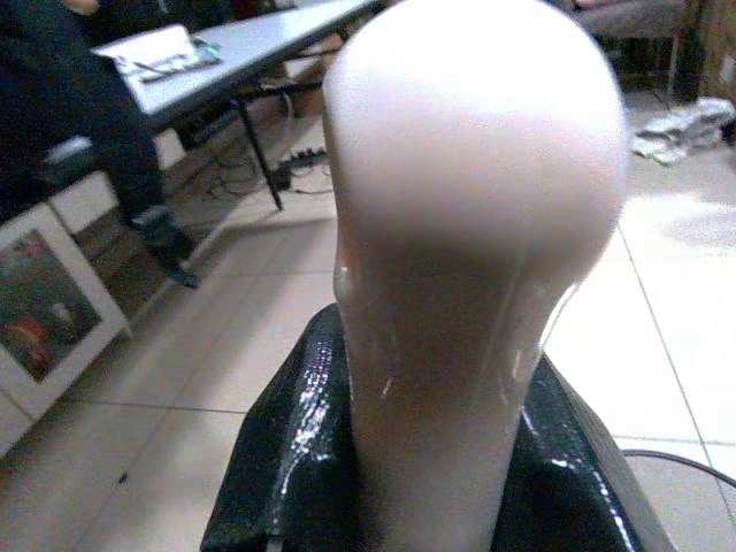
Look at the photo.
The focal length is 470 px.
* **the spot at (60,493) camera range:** 89.0 cm
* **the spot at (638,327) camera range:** 89.5 cm
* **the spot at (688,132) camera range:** 132.0 cm
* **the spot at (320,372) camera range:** 6.3 cm
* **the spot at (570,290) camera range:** 6.0 cm
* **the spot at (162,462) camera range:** 89.0 cm
